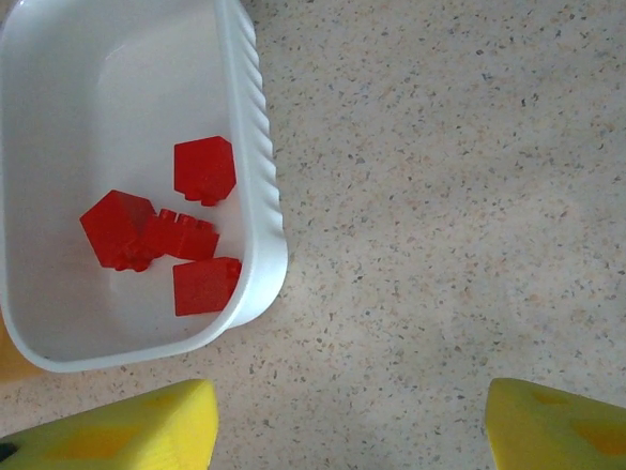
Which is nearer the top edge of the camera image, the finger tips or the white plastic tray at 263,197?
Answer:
The white plastic tray at 263,197 is nearer the top of the camera image than the finger tips.
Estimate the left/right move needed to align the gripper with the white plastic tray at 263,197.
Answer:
From here, 4.4 cm to the left.
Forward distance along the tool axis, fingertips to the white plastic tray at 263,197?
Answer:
Something like 13.9 cm.
